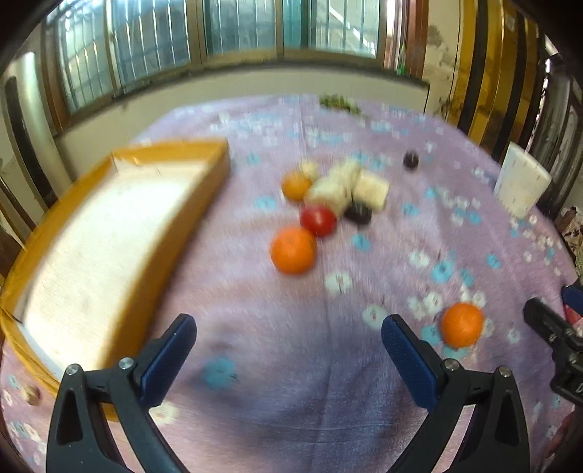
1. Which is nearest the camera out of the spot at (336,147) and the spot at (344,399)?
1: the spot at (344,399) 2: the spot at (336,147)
1
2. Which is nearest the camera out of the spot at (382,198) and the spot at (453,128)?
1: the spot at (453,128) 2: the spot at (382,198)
2
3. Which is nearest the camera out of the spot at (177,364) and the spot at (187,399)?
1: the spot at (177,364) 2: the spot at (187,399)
1
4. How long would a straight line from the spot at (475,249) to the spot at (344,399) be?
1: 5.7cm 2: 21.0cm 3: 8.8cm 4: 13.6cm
2
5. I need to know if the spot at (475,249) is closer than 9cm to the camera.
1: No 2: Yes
1
